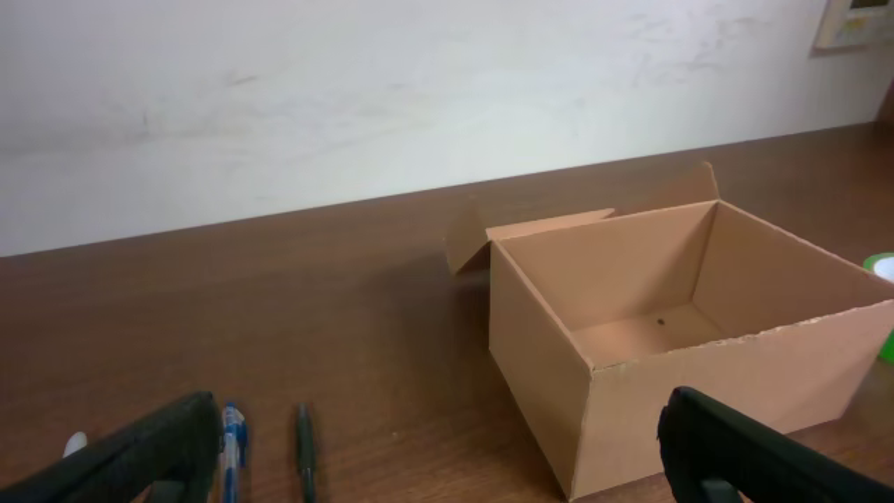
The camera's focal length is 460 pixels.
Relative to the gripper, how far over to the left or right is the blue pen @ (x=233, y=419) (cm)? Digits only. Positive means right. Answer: -14.6
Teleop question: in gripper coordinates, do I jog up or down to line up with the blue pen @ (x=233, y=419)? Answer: down
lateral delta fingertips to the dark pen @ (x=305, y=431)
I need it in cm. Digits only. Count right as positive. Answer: -9.4
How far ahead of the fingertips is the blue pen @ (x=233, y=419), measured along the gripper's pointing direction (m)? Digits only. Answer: 0.153
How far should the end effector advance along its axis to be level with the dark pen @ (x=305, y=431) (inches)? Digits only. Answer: 5.7
